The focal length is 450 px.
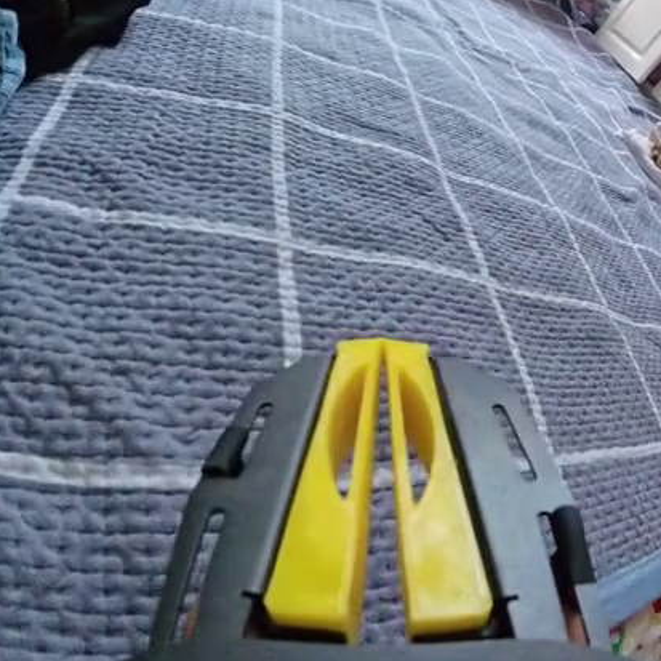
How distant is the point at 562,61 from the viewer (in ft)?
3.46

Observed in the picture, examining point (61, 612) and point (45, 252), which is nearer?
point (61, 612)

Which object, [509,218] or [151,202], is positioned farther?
[509,218]

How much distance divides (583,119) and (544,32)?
2.461ft

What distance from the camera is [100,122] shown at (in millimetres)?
292

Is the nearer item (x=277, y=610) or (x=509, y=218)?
(x=277, y=610)

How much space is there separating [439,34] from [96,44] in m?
0.63

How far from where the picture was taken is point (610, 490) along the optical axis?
0.28 meters

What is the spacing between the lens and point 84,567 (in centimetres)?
14.9

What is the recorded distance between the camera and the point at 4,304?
0.20 m

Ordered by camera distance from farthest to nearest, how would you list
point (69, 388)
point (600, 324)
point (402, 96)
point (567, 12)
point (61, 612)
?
point (567, 12) > point (402, 96) > point (600, 324) > point (69, 388) > point (61, 612)

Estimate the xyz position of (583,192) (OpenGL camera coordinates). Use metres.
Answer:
(0.365, 0.206, -0.576)

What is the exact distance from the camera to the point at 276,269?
270 mm

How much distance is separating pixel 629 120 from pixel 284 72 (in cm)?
108.4

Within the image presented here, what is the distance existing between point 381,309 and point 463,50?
27.55 inches

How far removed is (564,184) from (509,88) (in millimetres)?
268

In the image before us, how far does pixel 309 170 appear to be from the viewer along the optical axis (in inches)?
13.60

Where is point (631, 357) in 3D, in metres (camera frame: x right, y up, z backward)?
(0.299, -0.026, -0.386)

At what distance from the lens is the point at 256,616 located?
0.203ft

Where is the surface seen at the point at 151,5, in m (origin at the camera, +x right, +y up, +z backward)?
(-0.209, 0.356, -0.408)

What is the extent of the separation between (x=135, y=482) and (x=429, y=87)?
1.874ft

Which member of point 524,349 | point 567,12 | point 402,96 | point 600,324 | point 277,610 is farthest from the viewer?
point 567,12

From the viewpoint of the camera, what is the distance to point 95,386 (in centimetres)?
19.2
